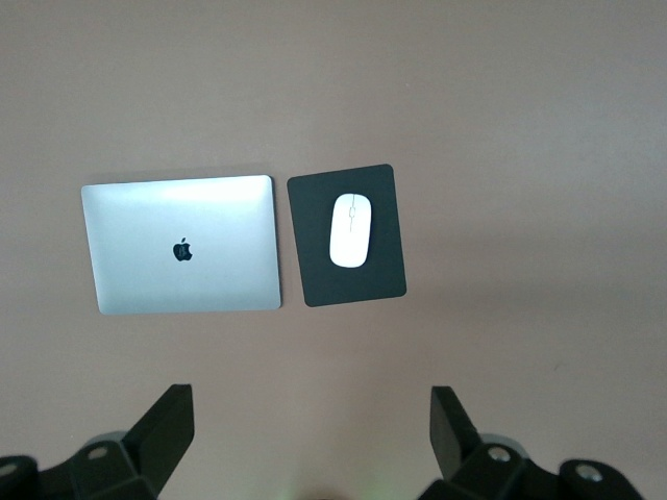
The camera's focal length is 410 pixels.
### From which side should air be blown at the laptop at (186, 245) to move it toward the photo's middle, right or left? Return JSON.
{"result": "left"}

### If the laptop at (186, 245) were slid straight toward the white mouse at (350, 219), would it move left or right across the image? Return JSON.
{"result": "right"}

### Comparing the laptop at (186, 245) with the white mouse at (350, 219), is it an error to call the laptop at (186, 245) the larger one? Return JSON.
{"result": "no"}

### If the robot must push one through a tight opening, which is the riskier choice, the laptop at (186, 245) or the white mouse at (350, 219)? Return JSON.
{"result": "the laptop"}

